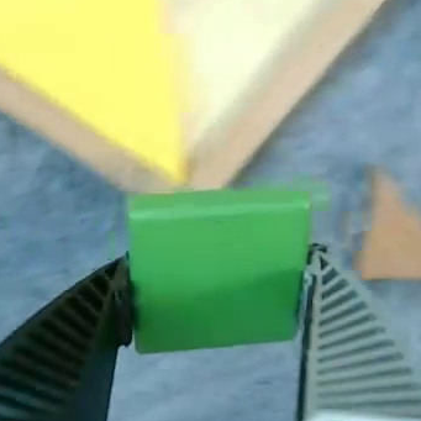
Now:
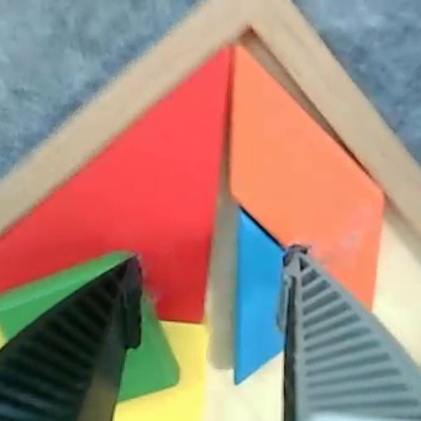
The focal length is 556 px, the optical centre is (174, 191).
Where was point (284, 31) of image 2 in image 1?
out of view
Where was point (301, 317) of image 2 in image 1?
on the gripper
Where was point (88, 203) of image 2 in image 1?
out of view
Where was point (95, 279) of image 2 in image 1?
on the gripper
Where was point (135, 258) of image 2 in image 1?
out of view
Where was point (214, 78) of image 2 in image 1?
out of view
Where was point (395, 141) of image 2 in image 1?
out of view
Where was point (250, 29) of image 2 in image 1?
out of view
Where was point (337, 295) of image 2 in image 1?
on the gripper
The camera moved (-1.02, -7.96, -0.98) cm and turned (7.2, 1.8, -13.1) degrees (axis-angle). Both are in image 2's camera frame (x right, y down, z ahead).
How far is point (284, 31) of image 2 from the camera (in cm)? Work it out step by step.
Same point in image 1: out of view, so can't triangulate
Estimated depth ≈ 11.7 cm
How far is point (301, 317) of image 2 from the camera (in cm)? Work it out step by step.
Same point in image 1: it moves with the camera, so can't triangulate
Estimated depth ≈ 10.1 cm
